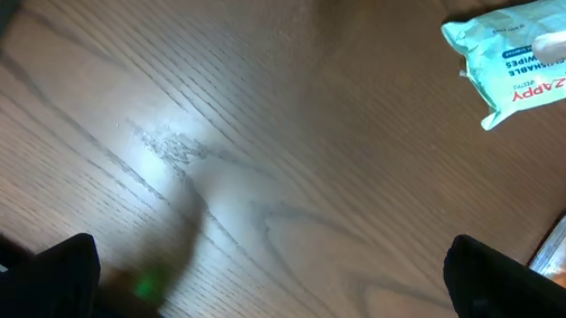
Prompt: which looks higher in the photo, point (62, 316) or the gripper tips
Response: the gripper tips

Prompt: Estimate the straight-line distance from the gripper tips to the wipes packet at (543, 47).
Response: 24.7 cm

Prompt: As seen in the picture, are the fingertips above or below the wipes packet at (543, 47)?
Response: below

